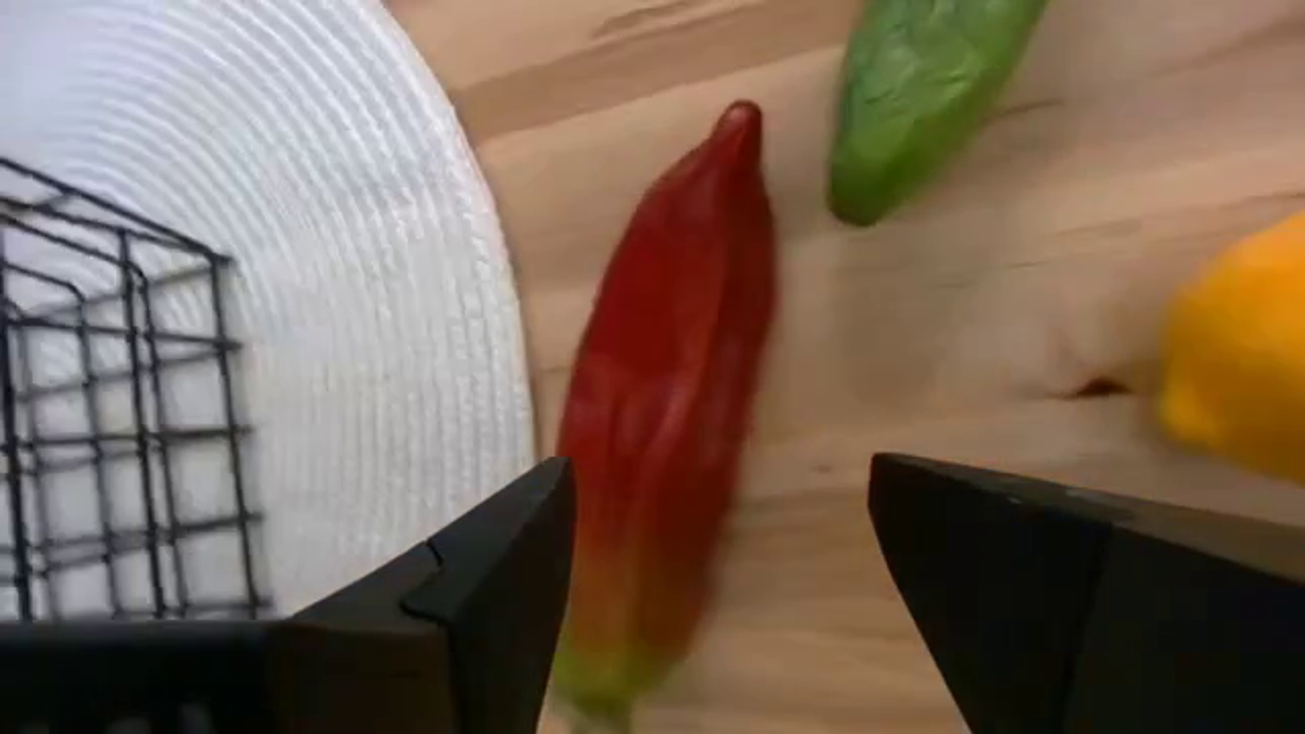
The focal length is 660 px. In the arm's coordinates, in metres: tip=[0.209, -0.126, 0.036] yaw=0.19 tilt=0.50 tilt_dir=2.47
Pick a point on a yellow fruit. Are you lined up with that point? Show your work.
Yellow fruit: pixel (1244, 349)
Where the gripper would land: (783, 445)
Offset right in the picture ≈ 0.080 m
Offset up in the picture ≈ 0.022 m
Picture right, in the arm's axes = (cos(yaw), sin(yaw)) = (cos(0.19), sin(0.19)) = (0.982, 0.189)
Picture up, in the arm's axes = (-sin(yaw), cos(yaw)) = (-0.189, 0.982)
Move = offset right * picture right + offset up * picture up = 0.080 * (0.982, 0.189) + 0.022 * (-0.189, 0.982) = (0.074, 0.037) m
Goal = tip + move = (0.209, -0.126) + (0.074, 0.037) = (0.283, -0.089) m
Length of the move = sqrt(0.074^2 + 0.037^2) = 0.083 m
Lined up (within 0.02 m)? 0.083 >= 0.02, so no
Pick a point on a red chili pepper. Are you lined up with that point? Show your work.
Red chili pepper: pixel (663, 408)
Where the gripper would land: (783, 445)
Offset right in the picture ≈ -0.021 m
Offset up in the picture ≈ 0.010 m
Picture right, in the arm's axes = (cos(yaw), sin(yaw)) = (cos(0.19), sin(0.19)) = (0.982, 0.189)
Picture up, in the arm's axes = (-sin(yaw), cos(yaw)) = (-0.189, 0.982)
Move = offset right * picture right + offset up * picture up = -0.021 * (0.982, 0.189) + 0.010 * (-0.189, 0.982) = (-0.023, 0.006) m
Goal = tip + move = (0.209, -0.126) + (-0.023, 0.006) = (0.186, -0.120) m
Length of the move = sqrt((-0.023)^2 + 0.006^2) = 0.024 m
Lined up (within 0.02 m)? 0.024 >= 0.02, so no
